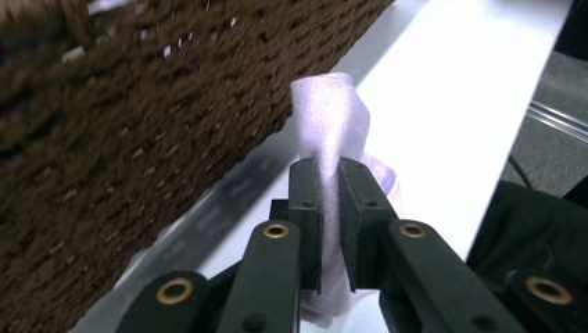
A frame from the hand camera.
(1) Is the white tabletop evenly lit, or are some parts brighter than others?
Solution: It is uneven, with a very bright glare in one area and a shadow beside the woven brown surface.
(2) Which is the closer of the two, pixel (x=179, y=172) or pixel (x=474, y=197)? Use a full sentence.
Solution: Comparing how far pixel (x=179, y=172) and pixel (x=474, y=197) are from the camera, the nearer is pixel (x=179, y=172).
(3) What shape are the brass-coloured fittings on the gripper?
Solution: They are round rings with a hole in the middle.
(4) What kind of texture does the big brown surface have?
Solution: It has a bumpy woven texture, like wicker.
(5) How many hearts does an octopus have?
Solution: An octopus has three hearts.
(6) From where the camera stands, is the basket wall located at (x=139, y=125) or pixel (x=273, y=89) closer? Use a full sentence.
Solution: Looking at the basket wall located at (x=139, y=125) and pixel (x=273, y=89), what sits nearer the lens is the basket wall located at (x=139, y=125).
